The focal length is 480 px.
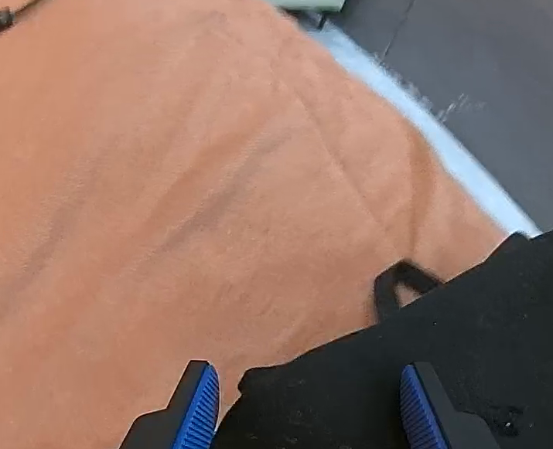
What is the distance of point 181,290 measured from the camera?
215 mm

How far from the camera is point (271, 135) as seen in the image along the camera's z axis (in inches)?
11.34

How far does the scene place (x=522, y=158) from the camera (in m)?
0.99

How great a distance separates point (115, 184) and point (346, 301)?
131 mm

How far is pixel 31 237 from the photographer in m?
0.21

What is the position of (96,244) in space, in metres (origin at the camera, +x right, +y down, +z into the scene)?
(-0.085, 0.009, 0.214)

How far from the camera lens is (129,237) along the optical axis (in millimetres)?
222

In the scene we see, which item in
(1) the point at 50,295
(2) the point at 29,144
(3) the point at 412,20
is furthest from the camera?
(3) the point at 412,20

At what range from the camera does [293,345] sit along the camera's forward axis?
20.9 centimetres

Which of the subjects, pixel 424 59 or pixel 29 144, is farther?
pixel 424 59

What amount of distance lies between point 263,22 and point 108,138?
0.17 meters

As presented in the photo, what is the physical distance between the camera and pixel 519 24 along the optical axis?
0.90 meters

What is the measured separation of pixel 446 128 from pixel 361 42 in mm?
361

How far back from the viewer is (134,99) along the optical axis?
0.878ft

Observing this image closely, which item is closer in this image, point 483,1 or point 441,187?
point 441,187

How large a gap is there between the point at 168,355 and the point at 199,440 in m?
0.10

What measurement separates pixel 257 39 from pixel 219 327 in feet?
0.72

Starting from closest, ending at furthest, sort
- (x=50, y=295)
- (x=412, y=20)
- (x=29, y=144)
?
(x=50, y=295)
(x=29, y=144)
(x=412, y=20)

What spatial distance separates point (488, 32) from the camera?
96.9cm

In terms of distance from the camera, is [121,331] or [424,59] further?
[424,59]

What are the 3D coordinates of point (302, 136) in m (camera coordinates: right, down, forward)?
(0.016, -0.055, 0.296)

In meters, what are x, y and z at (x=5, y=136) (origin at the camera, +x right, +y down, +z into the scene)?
(-0.149, -0.050, 0.230)

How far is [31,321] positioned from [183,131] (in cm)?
13.7
